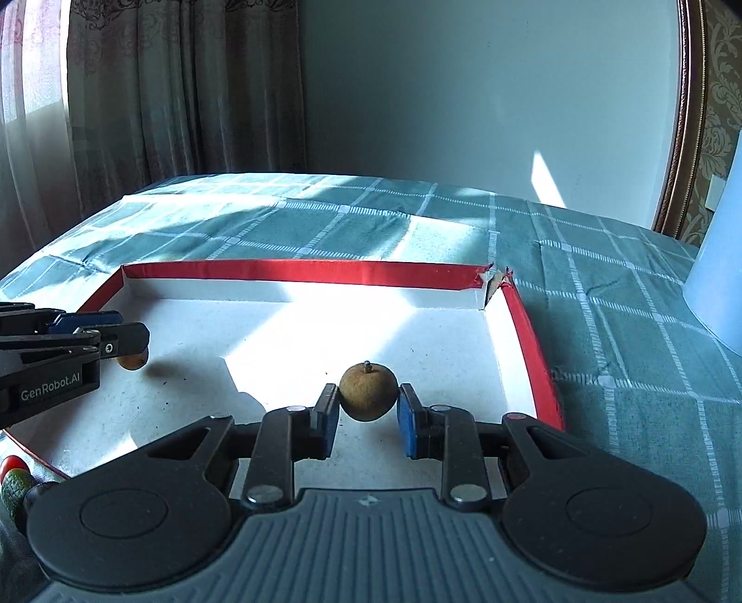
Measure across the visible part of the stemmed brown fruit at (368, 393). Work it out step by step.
Real size ≈ 2.4 cm
Edge pixels: (359, 363), (377, 419)
Size in the image = √((377 − 359)² + (419 − 363)²) = 59 px
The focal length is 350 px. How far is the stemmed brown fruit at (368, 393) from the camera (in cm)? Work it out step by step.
Distance from the camera = focal length × real size ÷ size in the image = 350 × 2.4 ÷ 59 = 14.2 cm
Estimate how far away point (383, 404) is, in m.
0.136
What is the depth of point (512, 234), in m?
0.376
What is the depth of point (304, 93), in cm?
111.8
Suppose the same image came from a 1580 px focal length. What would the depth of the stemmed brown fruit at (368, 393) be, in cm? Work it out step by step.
Distance from the camera = focal length × real size ÷ size in the image = 1580 × 2.4 ÷ 59 = 64.3 cm
